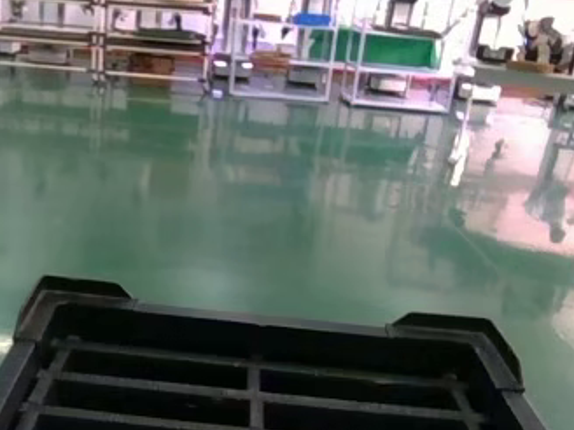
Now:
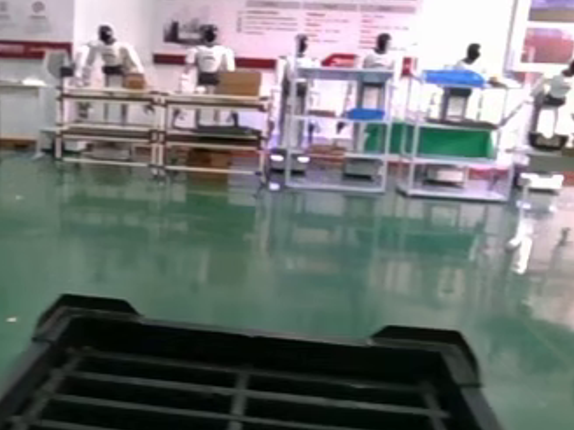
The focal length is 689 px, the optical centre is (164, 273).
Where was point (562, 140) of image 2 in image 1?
[508, 53]
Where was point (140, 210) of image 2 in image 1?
[80, 118]
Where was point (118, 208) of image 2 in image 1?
[57, 117]
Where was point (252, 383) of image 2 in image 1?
[265, 381]
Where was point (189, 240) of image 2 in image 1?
[131, 149]
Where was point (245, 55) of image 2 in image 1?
out of view
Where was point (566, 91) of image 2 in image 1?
[510, 0]
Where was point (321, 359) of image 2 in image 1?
[338, 350]
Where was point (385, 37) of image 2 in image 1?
out of view
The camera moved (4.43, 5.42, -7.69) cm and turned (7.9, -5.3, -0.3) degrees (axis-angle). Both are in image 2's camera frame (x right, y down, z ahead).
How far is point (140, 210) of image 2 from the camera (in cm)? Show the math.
In image 1: (80, 118)
Lens distortion: small
Without the rotation = (80, 118) rotated by (-7.9, 5.3, 0.3) degrees = (146, 216)
Shift in x = 146 - 140 = 6 px, too small to triangulate
Depth ~ 509.9 cm
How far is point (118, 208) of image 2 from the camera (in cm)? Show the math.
In image 1: (57, 117)
Lens distortion: small
Without the rotation = (57, 117) rotated by (-7.9, 5.3, 0.3) degrees = (124, 215)
Shift in y = 215 - 208 = 7 px, too small to triangulate
Depth ~ 512.6 cm
